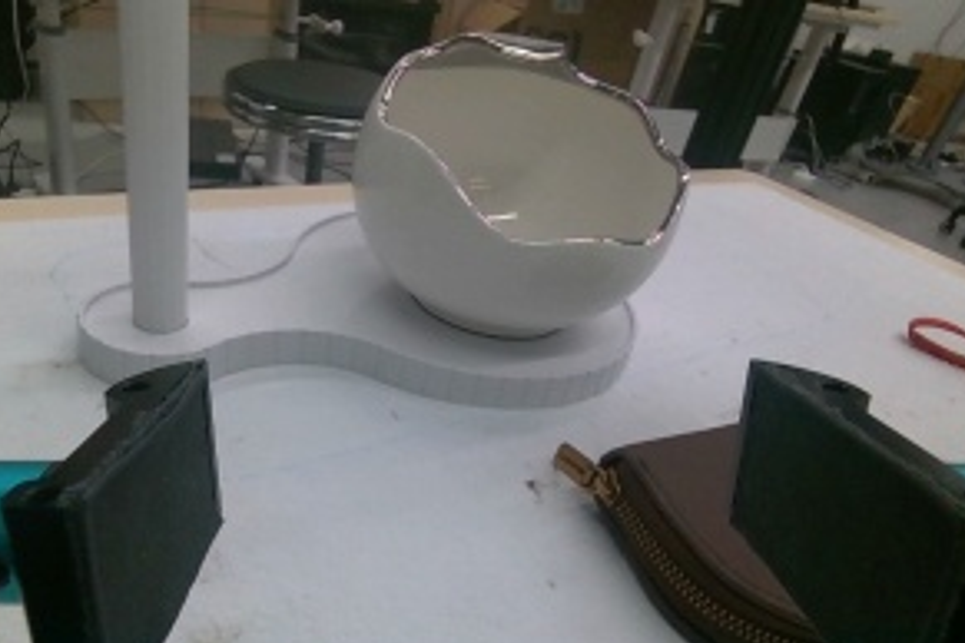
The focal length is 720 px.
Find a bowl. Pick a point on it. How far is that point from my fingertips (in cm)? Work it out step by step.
Where the fingertips would meet: at (477, 437), depth ≈ 11.2 cm
Bowl: at (522, 180), depth ≈ 34.6 cm
Forward = object depth - fingertip depth = 34.6 - 11.2 = 23.4 cm
Right of the fingertips ≈ 4.4 cm
Down from the fingertips ≈ -11.0 cm
Distance = √(forward² + right² + down²) = √(23.4² + 4.4² + (-11.0)²) = 26.2 cm
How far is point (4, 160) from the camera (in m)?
1.85
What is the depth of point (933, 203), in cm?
358.6
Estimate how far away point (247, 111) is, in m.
1.07
